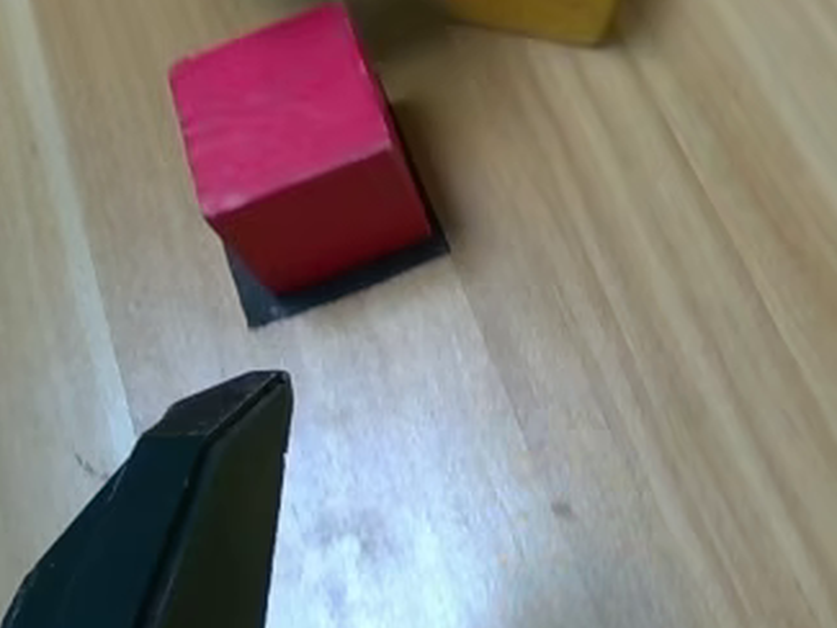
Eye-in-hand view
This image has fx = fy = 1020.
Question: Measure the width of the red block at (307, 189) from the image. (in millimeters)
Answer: 41 millimeters

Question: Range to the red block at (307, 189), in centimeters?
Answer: 20.1 centimeters

